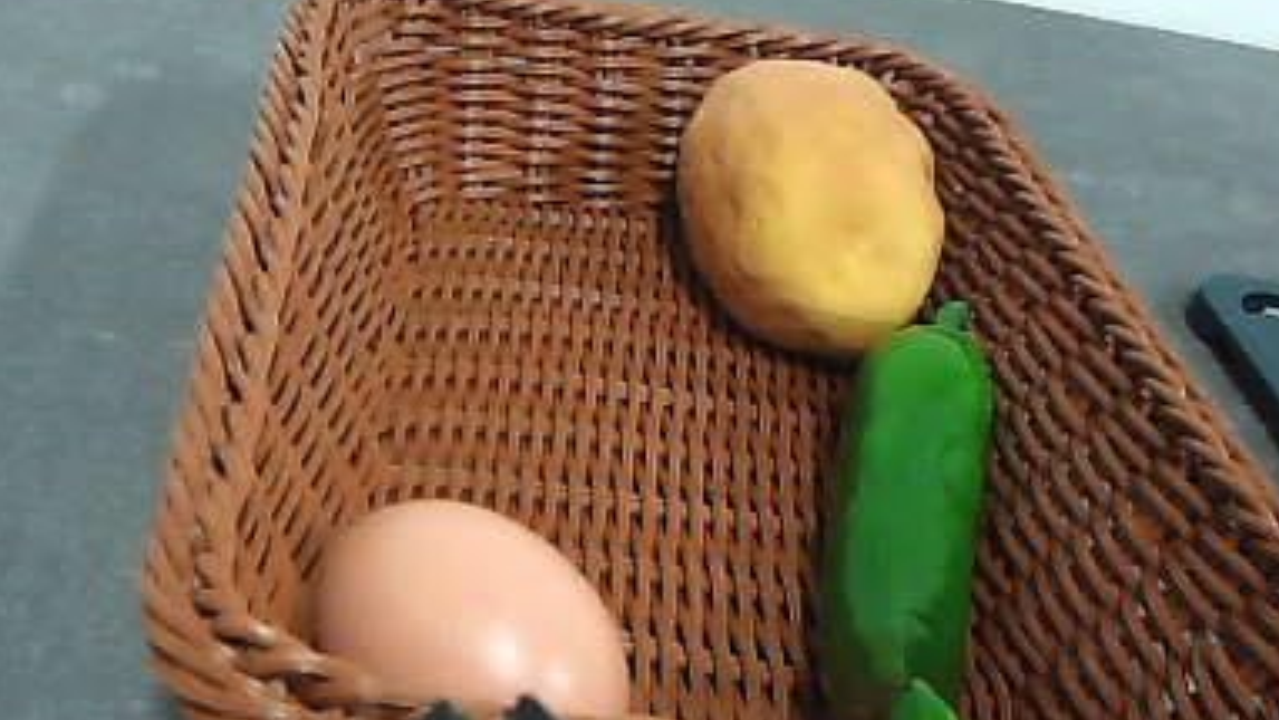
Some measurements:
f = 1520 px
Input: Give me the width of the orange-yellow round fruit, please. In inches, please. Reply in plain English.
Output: I'd estimate 2.6 inches.
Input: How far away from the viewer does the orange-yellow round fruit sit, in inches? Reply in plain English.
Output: 14.4 inches or so.
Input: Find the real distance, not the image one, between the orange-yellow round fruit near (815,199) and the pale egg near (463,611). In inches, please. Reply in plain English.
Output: They're about 6.8 inches apart.
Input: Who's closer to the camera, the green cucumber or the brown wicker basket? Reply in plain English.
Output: The green cucumber sits closer.
